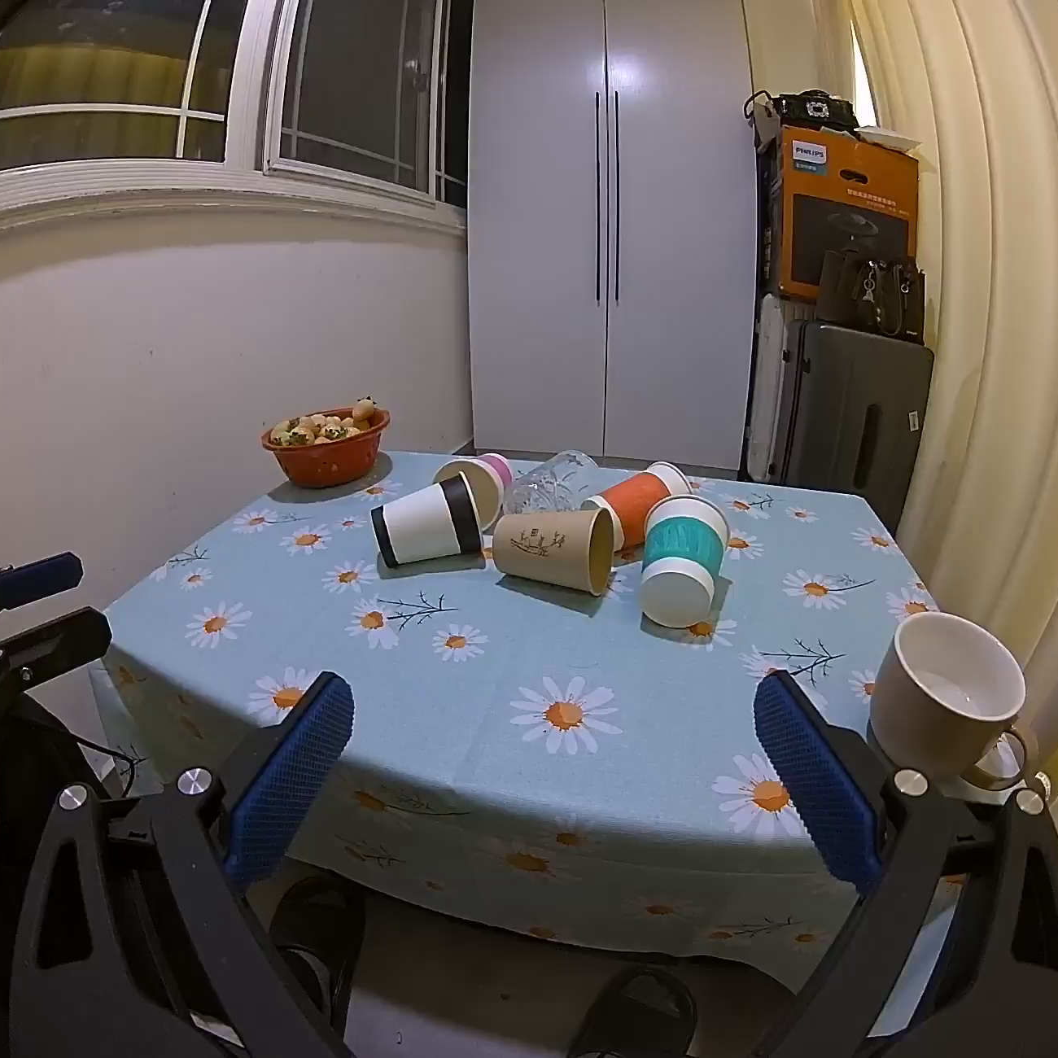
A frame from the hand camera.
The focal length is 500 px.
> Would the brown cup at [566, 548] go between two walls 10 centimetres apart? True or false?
true
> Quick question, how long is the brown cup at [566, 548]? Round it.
10 centimetres
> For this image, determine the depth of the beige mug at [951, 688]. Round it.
25 centimetres
